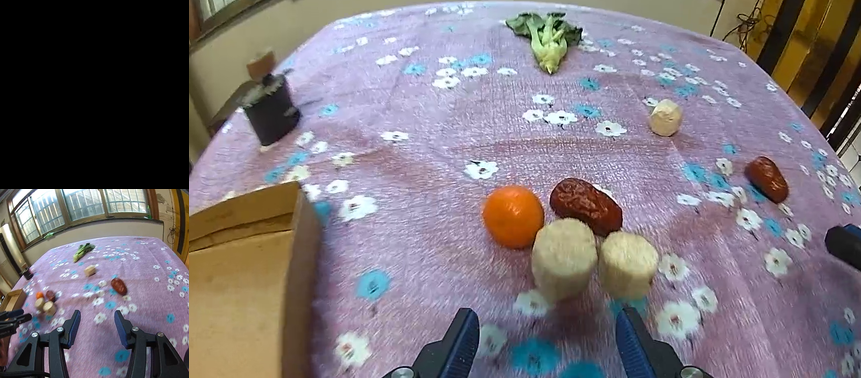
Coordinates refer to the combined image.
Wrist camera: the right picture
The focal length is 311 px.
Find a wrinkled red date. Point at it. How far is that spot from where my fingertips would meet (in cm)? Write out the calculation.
Where the fingertips would meet: pixel (545, 315), depth ≈ 13.1 cm
Wrinkled red date: pixel (585, 205), depth ≈ 17.3 cm
Forward = object depth − fingertip depth = 17.3 − 13.1 = 4.2 cm
Right of the fingertips ≈ 2.3 cm
Down from the fingertips ≈ -5.2 cm
Distance = √(forward² + right² + down²) = √(4.2² + 2.3² + (-5.2)²) = 7.1 cm
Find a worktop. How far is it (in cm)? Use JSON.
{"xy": [411, 167], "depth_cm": 20.4}
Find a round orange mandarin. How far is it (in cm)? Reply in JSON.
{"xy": [513, 216], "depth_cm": 16.0}
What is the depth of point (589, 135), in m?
0.244
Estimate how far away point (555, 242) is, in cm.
14.9
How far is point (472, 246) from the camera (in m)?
0.175
